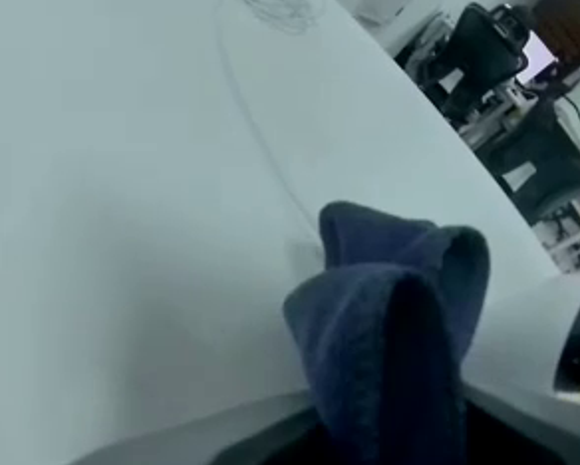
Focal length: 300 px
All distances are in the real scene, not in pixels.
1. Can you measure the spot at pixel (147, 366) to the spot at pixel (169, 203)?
2.8 in
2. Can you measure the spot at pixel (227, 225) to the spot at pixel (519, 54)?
75.0 in
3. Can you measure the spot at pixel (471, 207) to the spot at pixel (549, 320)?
9.0 in
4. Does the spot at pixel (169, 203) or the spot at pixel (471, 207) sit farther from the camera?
The spot at pixel (471, 207)
